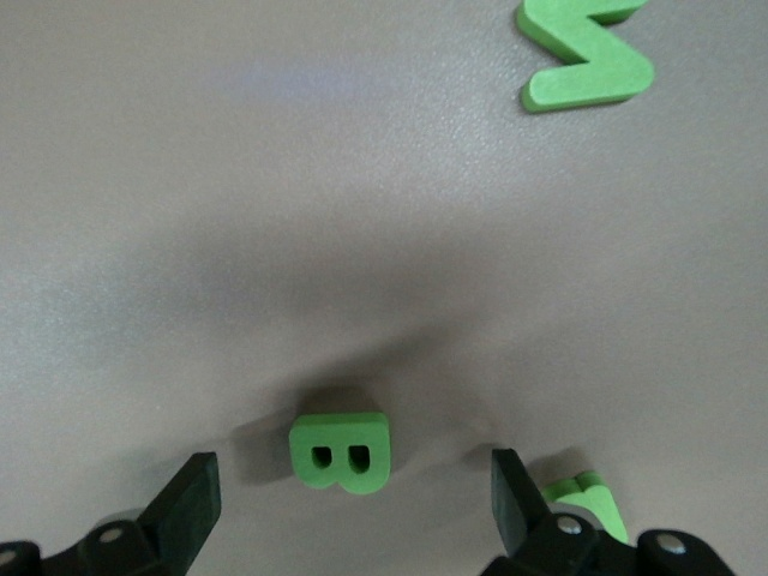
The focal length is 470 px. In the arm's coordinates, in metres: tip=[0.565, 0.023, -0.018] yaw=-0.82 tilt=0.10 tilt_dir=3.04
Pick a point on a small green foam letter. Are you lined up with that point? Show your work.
Small green foam letter: pixel (342, 449)
Spot straight below the gripper: (355, 459)
Error right in the image: about -0.001 m
Error up in the image: about 0.015 m
Image right, in the arm's axes = (cos(yaw), sin(yaw)) = (cos(-0.82), sin(-0.82)) = (0.682, -0.731)
Image up, in the arm's axes = (-sin(yaw), cos(yaw)) = (0.731, 0.682)
Move = error right * image right + error up * image up = -0.001 * (0.682, -0.731) + 0.015 * (0.731, 0.682) = (0.010, 0.011) m
Target = tip + move = (0.565, 0.023) + (0.010, 0.011) = (0.575, 0.034) m
Length of the move = sqrt(0.010^2 + 0.011^2) = 0.015 m
Lined up (within 0.02 m)? 0.015 < 0.02, so yes
